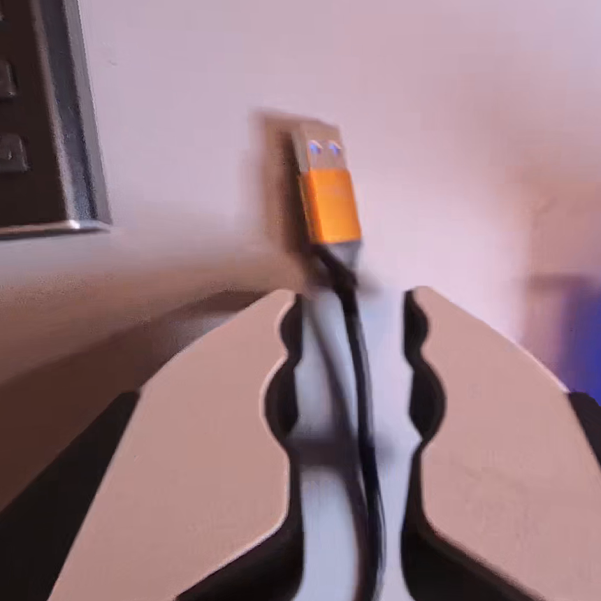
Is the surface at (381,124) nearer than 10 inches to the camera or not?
Yep
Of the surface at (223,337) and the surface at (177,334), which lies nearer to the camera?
The surface at (223,337)
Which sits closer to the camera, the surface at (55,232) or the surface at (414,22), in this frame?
The surface at (55,232)
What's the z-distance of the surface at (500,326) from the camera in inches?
6.2 inches
